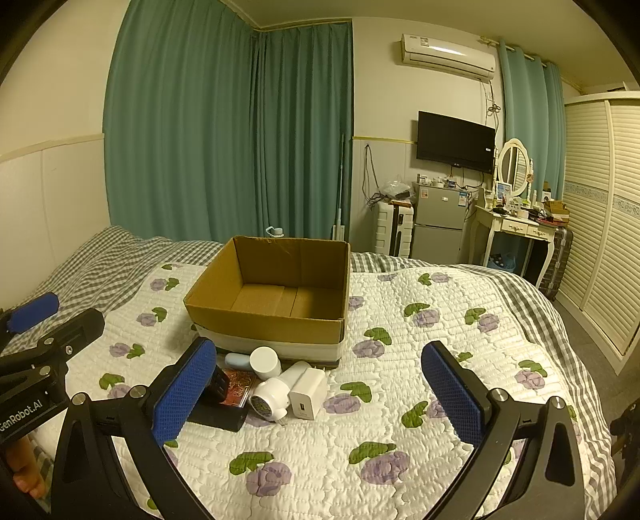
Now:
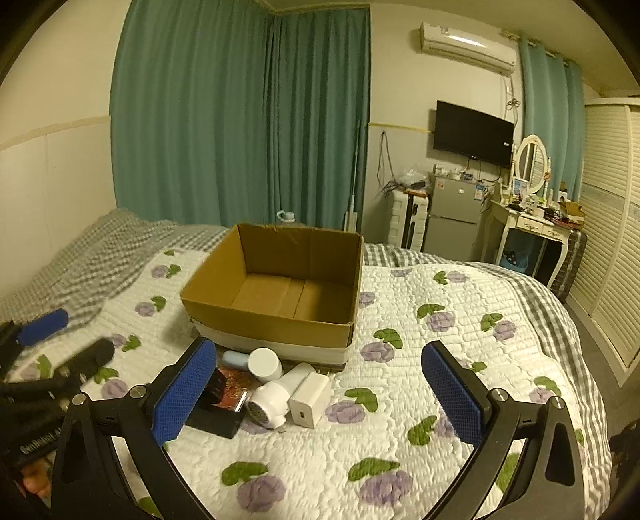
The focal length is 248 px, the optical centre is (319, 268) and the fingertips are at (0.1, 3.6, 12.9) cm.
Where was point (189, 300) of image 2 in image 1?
[191, 305]
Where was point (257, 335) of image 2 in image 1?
[256, 336]
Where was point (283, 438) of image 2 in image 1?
[285, 428]
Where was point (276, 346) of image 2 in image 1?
[275, 345]
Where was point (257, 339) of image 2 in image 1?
[256, 339]
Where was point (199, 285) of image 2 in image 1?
[199, 294]
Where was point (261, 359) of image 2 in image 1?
[262, 357]
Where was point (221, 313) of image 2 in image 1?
[221, 315]
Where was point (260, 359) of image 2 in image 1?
[261, 357]
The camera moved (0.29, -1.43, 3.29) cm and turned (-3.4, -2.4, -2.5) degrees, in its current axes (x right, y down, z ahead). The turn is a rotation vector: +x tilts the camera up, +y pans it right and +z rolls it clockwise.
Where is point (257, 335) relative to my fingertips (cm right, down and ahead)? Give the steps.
Match in image 1: (256, 336)
Lens distortion: small
Without the rotation = (256, 336) rotated by (3.4, 2.4, 2.5) degrees = (265, 317)
Disparity in y = 317 - 335 = -18 px
Pixels from centre = 317 - 268 = 49 px
Depth = (focal length * move down - pixels from centre * move ahead) / disparity = (248 * (-1.43) - 49 * 3.29) / (-18) = (-354.64 - 161.21) / (-18) = -515.85 / (-18) = 28.7 cm
Right of the camera: about -7.6 cm
Down from the camera: about 8.2 cm
From the fingertips = (right, down, depth) - fingertips = (-7.6, 8.2, 28.7) - (0.1, 3.6, 12.9) = (-7.7, 4.6, 15.8) cm
Between the fingers? no
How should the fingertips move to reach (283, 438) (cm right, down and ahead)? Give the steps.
Match in image 1: (285, 428)
Lens distortion: too large to triangulate
Depth by eye: about 21.8 cm
Right of the camera: about -3.9 cm
Down from the camera: about 18.2 cm
From the fingertips = (right, down, depth) - fingertips = (-3.9, 18.2, 21.8) - (0.1, 3.6, 12.9) = (-4.0, 14.6, 8.9) cm
Between the fingers? no
